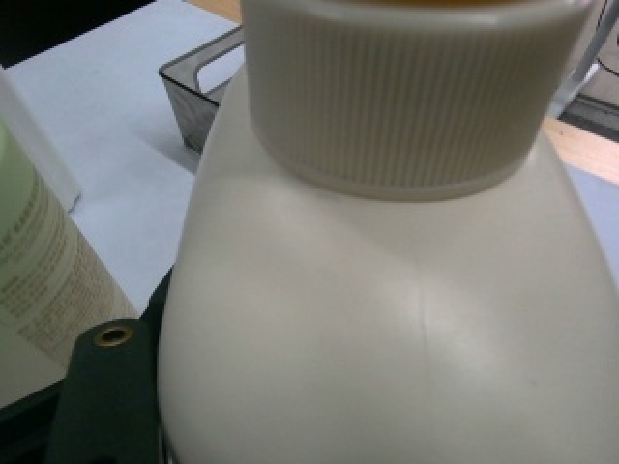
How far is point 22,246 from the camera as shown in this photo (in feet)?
0.438

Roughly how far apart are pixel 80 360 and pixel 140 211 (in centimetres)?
29.6

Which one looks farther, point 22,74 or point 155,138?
point 22,74

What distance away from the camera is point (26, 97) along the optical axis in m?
0.448

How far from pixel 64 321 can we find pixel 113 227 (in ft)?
0.627

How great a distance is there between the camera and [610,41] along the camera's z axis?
68.42 inches

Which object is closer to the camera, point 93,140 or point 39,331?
point 39,331

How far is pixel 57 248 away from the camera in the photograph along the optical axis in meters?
0.150

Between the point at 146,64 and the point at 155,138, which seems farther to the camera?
the point at 146,64

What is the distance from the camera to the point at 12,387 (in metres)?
0.159

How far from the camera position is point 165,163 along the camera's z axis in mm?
383

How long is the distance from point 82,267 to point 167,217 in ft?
0.585

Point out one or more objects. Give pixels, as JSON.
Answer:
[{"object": "ribbed collar", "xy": [405, 91]}]

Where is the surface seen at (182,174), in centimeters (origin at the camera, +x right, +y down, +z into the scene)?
(-11.2, -5.1, 37.3)

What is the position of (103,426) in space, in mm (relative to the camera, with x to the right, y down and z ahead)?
(-29, 27, 59)

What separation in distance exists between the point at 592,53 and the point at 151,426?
5.986ft

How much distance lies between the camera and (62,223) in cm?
15.5

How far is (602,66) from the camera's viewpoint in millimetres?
1635
